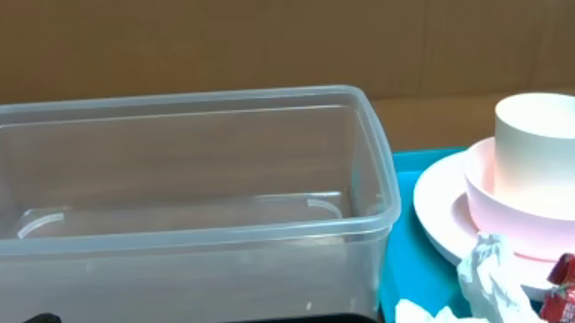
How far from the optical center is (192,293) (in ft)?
0.87

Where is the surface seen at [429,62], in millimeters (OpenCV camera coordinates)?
(174, -121, 595)

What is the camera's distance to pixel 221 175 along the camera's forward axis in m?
0.42

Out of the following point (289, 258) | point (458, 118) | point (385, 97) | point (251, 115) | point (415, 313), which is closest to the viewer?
point (289, 258)

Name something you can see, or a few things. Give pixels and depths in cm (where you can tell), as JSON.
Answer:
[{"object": "white cup", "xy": [553, 145], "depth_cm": 31.0}, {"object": "clear tub", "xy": [124, 199]}, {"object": "pink bowl", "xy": [560, 190], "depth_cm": 32.3}]

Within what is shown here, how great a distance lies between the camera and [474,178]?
1.174 feet

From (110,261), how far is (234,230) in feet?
0.22

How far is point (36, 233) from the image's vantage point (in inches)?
16.17

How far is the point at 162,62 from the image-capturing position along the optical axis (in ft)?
1.94

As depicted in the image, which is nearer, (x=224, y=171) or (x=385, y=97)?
(x=224, y=171)

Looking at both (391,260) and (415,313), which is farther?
(391,260)

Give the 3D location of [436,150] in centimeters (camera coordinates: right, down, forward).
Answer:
(14.1, -1.1, 45.7)

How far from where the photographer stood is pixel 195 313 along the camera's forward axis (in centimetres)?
27.2

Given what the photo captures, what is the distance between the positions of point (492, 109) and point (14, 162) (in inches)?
19.30

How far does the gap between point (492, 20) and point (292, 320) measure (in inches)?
18.28

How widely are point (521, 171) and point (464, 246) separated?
6.5cm

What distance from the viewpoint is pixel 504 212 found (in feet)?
1.05

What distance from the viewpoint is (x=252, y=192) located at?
43.1 cm
